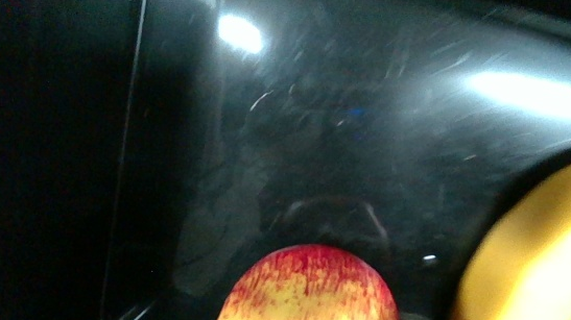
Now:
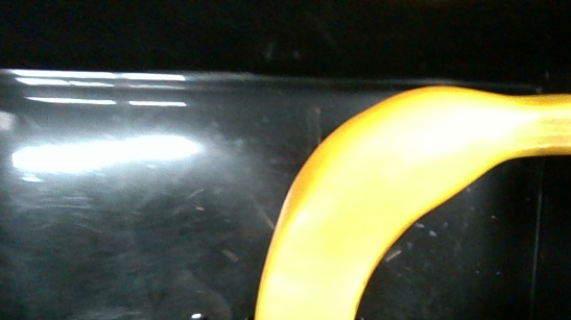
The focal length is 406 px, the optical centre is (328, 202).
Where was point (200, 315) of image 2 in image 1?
[434, 258]
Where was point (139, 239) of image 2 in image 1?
[400, 171]
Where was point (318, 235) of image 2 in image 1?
out of view
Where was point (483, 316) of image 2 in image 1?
out of view
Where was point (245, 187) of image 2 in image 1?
[526, 148]
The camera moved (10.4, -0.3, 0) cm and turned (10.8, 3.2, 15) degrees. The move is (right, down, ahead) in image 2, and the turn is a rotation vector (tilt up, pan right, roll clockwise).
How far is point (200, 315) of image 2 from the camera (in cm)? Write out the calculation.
Match in image 1: (434, 258)
Lens distortion: small
Without the rotation = (434, 258) rotated by (-10.8, -3.2, -15) degrees = (435, 309)
Parallax in x = 435 − 200 = 235 px
Pixels from centre = 435 − 328 = 107 px
Depth = (focal length × move right − pixels from centre × move ahead) ÷ parallax = (406 × 10.4 − 107 × 0) ÷ 235 = (4222.4 − 0) ÷ 235 = 4222.4 ÷ 235 = 18.0 cm
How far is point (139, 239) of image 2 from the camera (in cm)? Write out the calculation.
Match in image 1: (400, 171)
Lens distortion: small
Without the rotation = (400, 171) rotated by (-10.8, -3.2, -15) degrees = (377, 232)
Parallax in x = 377 − 139 = 238 px
Pixels from centre = 377 − 328 = 49 px
Depth = (focal length × move right − pixels from centre × move ahead) ÷ parallax = (406 × 10.4 − 49 × 0) ÷ 238 = (4222.4 − 0) ÷ 238 = 4222.4 ÷ 238 = 17.7 cm
